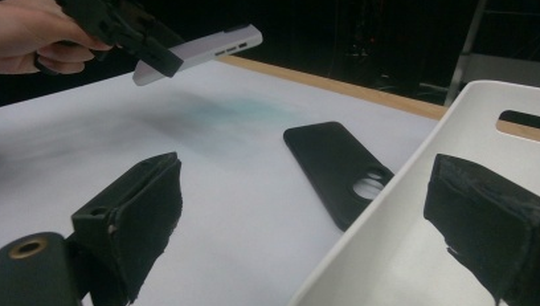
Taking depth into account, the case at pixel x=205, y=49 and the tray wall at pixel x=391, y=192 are 24.9 cm apart.
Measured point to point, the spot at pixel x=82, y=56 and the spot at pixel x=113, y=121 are 12.3 cm apart.
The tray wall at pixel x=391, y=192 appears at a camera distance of 13.9 cm.
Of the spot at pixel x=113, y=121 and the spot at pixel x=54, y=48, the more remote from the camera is the spot at pixel x=113, y=121.
